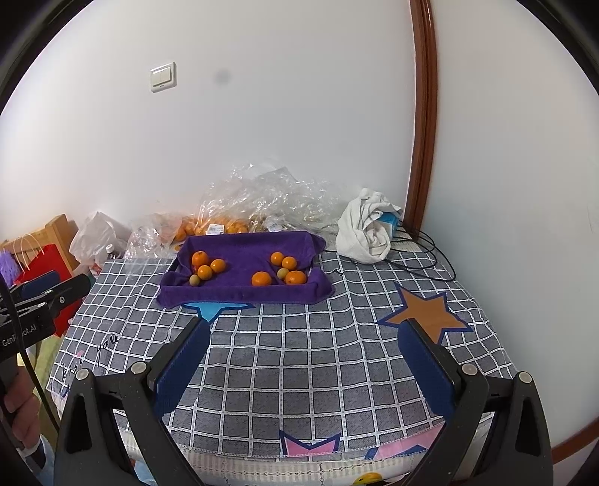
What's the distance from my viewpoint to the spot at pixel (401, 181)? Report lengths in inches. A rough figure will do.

28

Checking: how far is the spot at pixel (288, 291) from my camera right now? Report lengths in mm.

432

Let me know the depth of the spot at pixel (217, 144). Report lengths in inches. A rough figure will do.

24

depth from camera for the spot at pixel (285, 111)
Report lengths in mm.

572

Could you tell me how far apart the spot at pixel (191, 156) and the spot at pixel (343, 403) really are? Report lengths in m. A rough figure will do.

0.74

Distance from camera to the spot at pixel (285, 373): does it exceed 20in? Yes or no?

no

